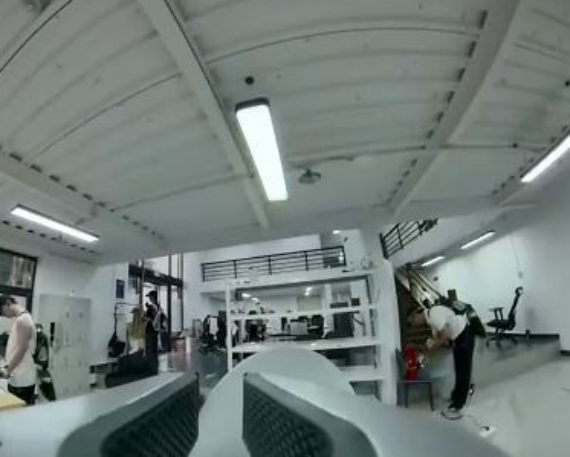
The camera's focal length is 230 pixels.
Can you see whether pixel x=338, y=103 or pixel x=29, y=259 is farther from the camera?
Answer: pixel x=29, y=259
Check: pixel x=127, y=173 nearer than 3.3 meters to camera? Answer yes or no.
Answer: yes
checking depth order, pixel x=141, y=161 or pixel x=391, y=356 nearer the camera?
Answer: pixel x=141, y=161
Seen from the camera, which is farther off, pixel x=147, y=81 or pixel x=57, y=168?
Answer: pixel x=57, y=168
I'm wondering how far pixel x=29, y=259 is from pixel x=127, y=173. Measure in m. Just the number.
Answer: 3.31
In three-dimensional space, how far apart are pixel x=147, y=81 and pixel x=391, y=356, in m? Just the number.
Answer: 3.90
